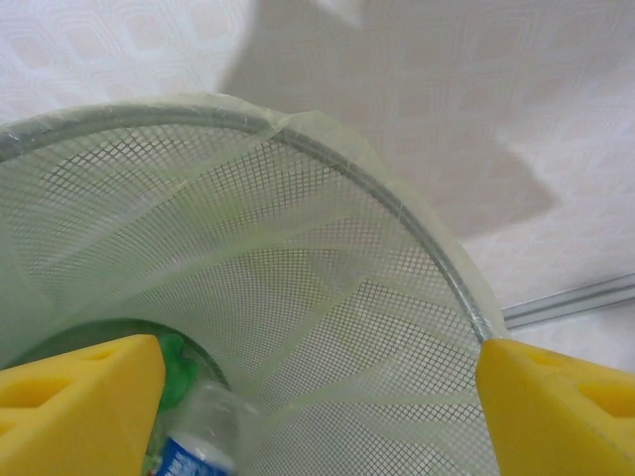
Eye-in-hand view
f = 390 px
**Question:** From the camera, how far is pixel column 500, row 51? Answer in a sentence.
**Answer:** The camera sees pixel column 500, row 51 at a depth of 265 mm.

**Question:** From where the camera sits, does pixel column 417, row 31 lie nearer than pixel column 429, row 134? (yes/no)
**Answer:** yes

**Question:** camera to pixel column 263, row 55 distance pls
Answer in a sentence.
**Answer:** The range from the camera to pixel column 263, row 55 is 275 mm.

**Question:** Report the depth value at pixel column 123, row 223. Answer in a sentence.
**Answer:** In this image, the depth of pixel column 123, row 223 is roughly 180 mm.

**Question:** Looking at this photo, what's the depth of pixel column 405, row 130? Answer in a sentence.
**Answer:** Pixel column 405, row 130 appears at a camera distance of 333 mm.

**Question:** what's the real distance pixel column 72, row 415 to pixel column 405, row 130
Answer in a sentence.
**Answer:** The distance from pixel column 72, row 415 to pixel column 405, row 130 is 318 mm.

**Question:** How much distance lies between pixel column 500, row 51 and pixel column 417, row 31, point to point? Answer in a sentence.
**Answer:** In the real scene, pixel column 500, row 51 and pixel column 417, row 31 are separated by 61 mm, point to point.

